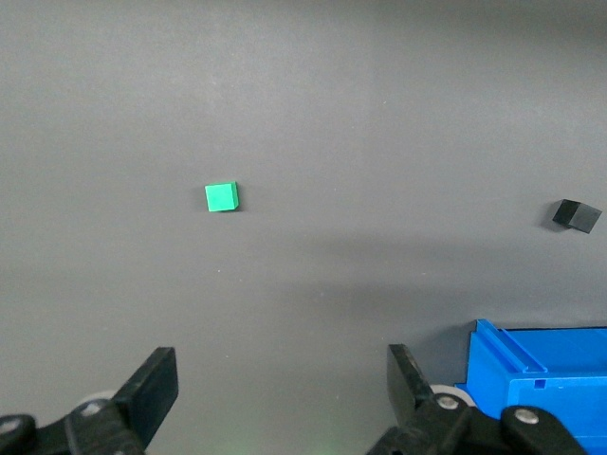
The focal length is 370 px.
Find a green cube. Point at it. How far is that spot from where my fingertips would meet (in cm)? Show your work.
Where the fingertips would meet: pixel (283, 370), depth ≈ 16.4 cm
Green cube: pixel (222, 194), depth ≈ 49.7 cm
Forward = object depth − fingertip depth = 49.7 − 16.4 = 33.3 cm
Right of the fingertips ≈ -10.3 cm
Down from the fingertips ≈ -11.2 cm
Distance = √(forward² + right² + down²) = √(33.3² + (-10.3)² + (-11.2)²) = 36.6 cm
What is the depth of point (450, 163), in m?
0.519
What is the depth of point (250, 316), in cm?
57.2
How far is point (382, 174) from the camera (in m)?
0.523
